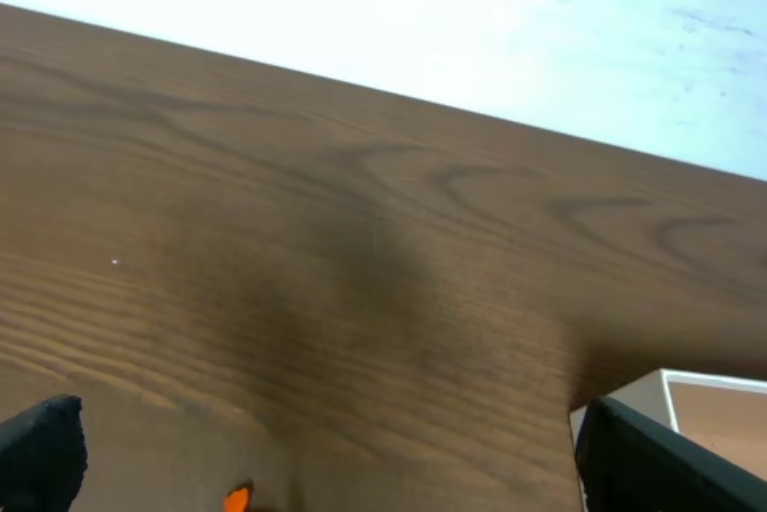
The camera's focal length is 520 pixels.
> how far r the fingers from the box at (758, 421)
I need it in inches. Round it. Digits only.
15
